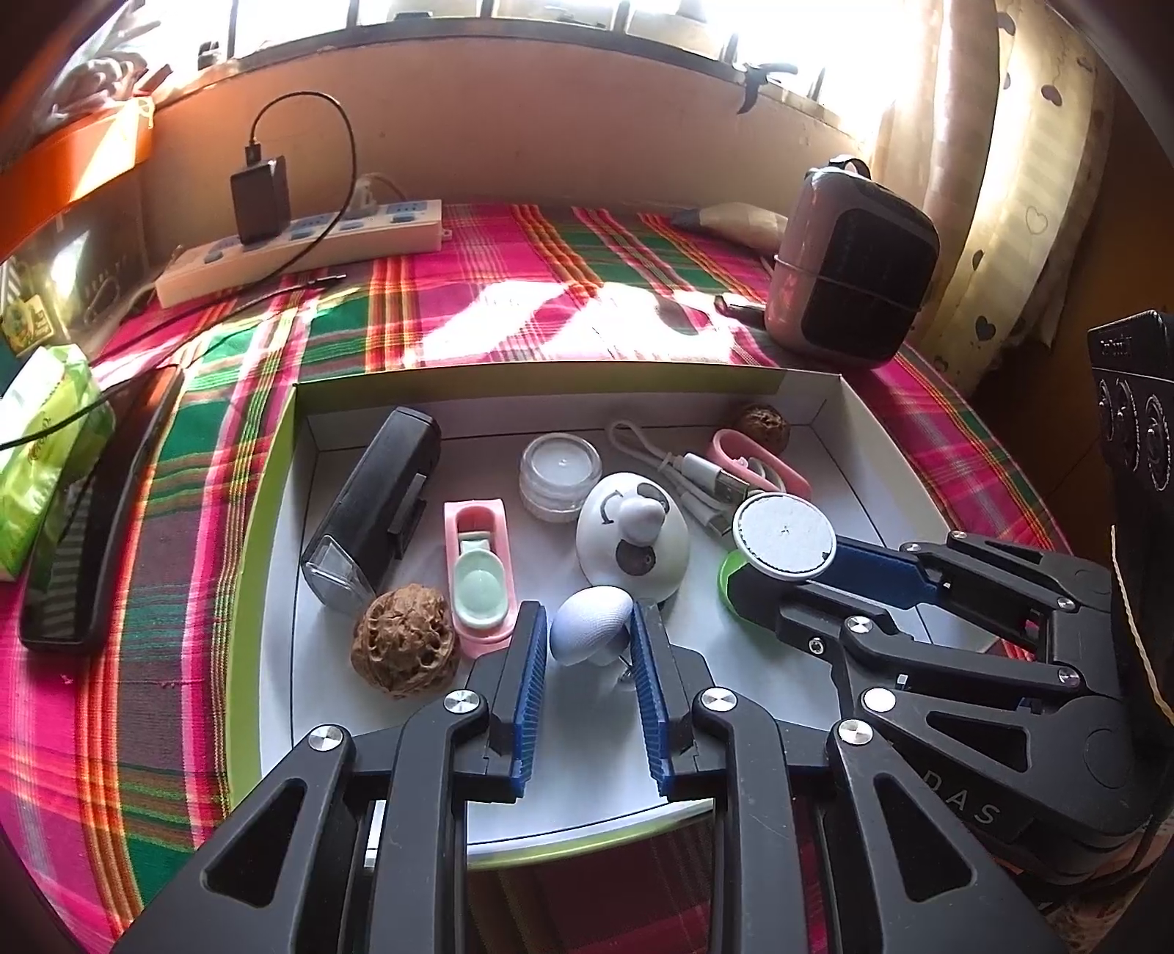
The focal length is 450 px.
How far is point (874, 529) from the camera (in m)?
0.181
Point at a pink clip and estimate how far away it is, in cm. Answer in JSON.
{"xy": [731, 445], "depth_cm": 17.4}
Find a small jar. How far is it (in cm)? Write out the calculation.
Pixel: (560, 472)
Edges: (533, 514), (578, 436)
Size in the image = √((578 - 533)² + (514 - 436)²) = 90 px
Physical size ≈ 3.1 cm
Depth = focal length · physical size / size in the image = 450 · 3.1 / 90 = 15.5 cm
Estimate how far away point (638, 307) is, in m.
0.269
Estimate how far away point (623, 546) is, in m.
0.131
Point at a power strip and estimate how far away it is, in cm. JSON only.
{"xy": [405, 227], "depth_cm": 26.8}
